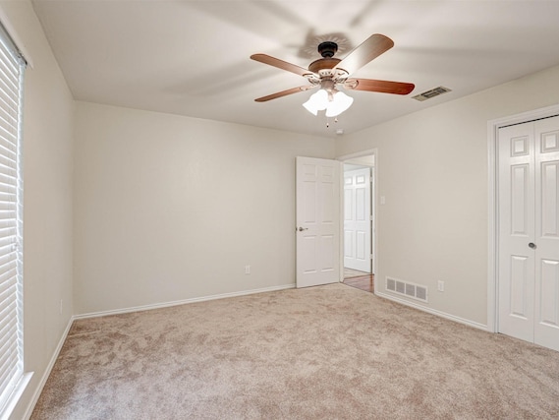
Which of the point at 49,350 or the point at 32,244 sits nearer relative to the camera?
the point at 32,244

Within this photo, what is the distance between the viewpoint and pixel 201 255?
4138 mm

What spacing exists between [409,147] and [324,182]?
147 cm

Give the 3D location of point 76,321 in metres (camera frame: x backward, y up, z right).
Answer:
(-3.41, -1.24, -2.26)

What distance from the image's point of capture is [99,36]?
2.22m

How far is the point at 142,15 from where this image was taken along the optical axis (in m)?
1.98

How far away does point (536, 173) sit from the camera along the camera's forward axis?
278cm

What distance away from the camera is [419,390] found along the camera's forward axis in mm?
2057

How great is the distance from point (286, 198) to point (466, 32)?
313cm

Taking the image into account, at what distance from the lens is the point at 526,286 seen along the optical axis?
287 centimetres

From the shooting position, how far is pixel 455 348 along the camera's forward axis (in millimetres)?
2673

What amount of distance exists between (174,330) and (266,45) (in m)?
2.79

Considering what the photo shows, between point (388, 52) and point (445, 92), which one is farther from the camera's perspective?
point (445, 92)

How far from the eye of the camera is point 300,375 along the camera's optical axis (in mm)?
2254

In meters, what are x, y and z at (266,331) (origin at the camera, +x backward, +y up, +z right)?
(-3.07, -1.23, -0.13)

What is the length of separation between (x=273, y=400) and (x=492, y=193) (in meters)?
2.86

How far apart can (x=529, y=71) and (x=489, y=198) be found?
120 centimetres

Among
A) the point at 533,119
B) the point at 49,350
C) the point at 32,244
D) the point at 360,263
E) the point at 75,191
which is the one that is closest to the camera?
the point at 32,244

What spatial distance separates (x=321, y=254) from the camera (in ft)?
16.3

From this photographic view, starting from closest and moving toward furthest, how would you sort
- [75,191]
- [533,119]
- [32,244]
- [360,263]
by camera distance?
[32,244] → [533,119] → [75,191] → [360,263]

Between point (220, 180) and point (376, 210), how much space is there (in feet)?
7.52

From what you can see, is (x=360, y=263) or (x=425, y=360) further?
(x=360, y=263)

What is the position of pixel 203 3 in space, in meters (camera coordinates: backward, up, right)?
(-1.87, 1.27, -0.46)
